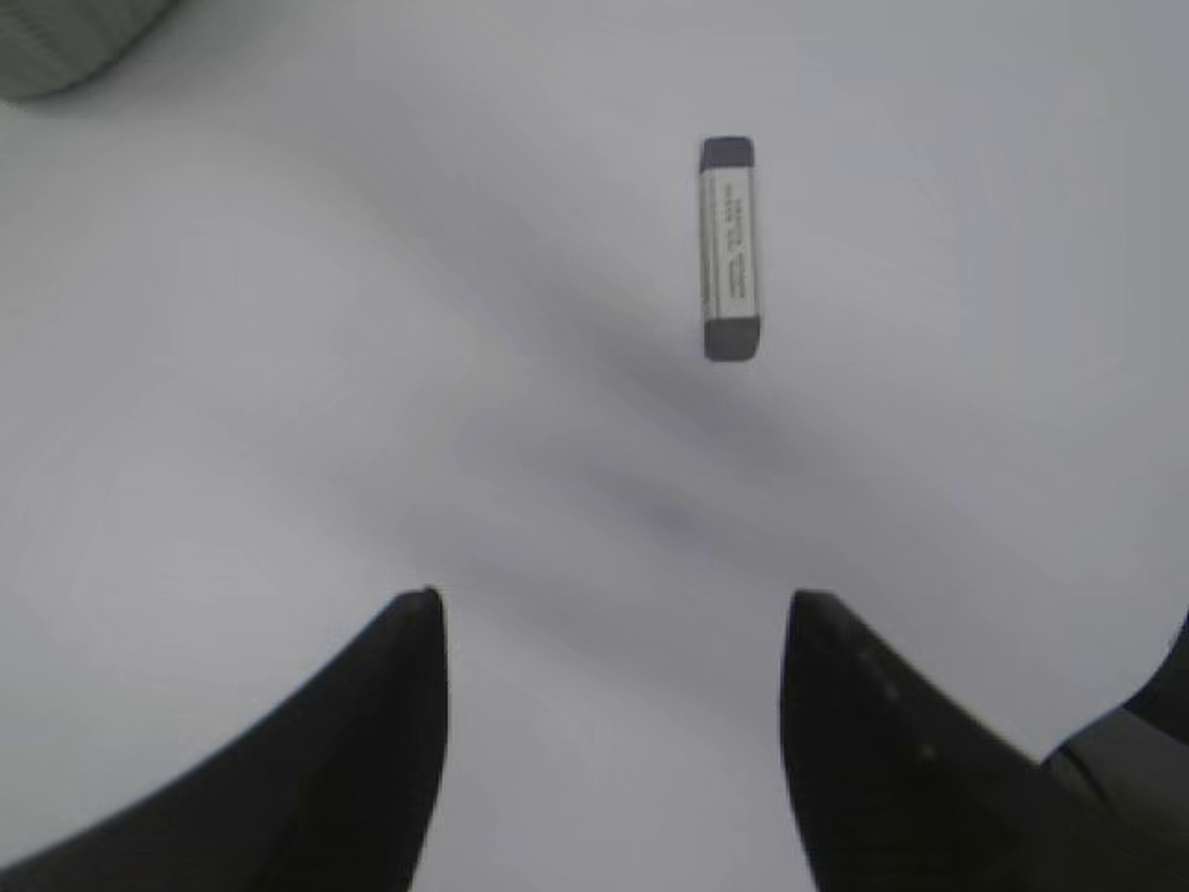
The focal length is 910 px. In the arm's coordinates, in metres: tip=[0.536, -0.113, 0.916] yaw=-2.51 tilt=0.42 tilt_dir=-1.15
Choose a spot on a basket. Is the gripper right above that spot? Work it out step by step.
Basket: at (75, 28)
Spot straight below the gripper: (557, 553)
Offset right in the image: about -0.123 m
Offset up in the image: about 0.133 m
Image right, in the arm's axes = (cos(yaw), sin(yaw)) = (cos(-2.51), sin(-2.51)) = (-0.807, -0.590)
Image up, in the arm's axes = (-sin(yaw), cos(yaw)) = (0.590, -0.807)
Move = offset right * image right + offset up * image up = -0.123 * (-0.807, -0.590) + 0.133 * (0.590, -0.807) = (0.178, -0.035) m
New position = tip + move = (0.536, -0.113) + (0.178, -0.035) = (0.714, -0.148) m
Length of the move = sqrt(0.178^2 + (-0.035)^2) = 0.181 m
Lined up (within 0.02 m)? 0.181 >= 0.02, so no
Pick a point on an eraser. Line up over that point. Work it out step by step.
Eraser: at (729, 248)
Spot straight below the gripper: (557, 553)
Offset right in the image: about 0.050 m
Offset up in the image: about 0.091 m
Image right, in the arm's axes = (cos(yaw), sin(yaw)) = (cos(-2.51), sin(-2.51)) = (-0.807, -0.590)
Image up, in the arm's axes = (-sin(yaw), cos(yaw)) = (0.590, -0.807)
Move = offset right * image right + offset up * image up = 0.050 * (-0.807, -0.590) + 0.091 * (0.590, -0.807) = (0.013, -0.103) m
New position = tip + move = (0.536, -0.113) + (0.013, -0.103) = (0.549, -0.216) m
Length of the move = sqrt(0.013^2 + (-0.103)^2) = 0.104 m
Lined up already (within 0.02 m)? 0.104 >= 0.02, so no
